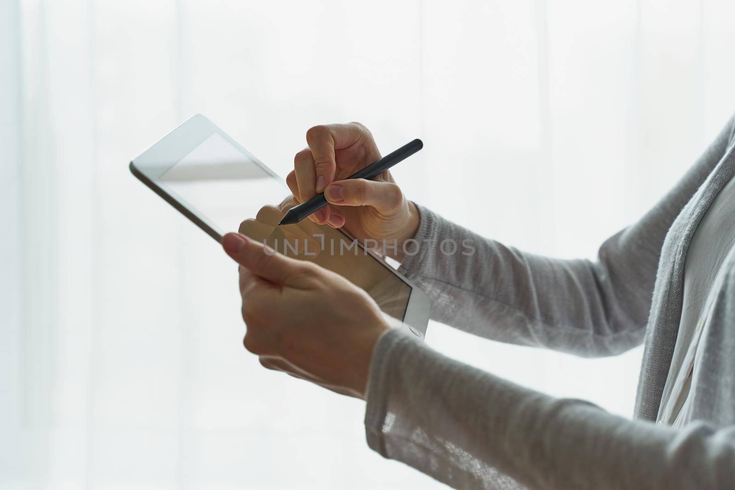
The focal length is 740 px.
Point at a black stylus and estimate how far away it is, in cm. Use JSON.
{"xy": [361, 173], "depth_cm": 60.5}
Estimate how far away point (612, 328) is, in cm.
66.9
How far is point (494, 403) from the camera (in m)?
0.377
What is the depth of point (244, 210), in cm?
55.1
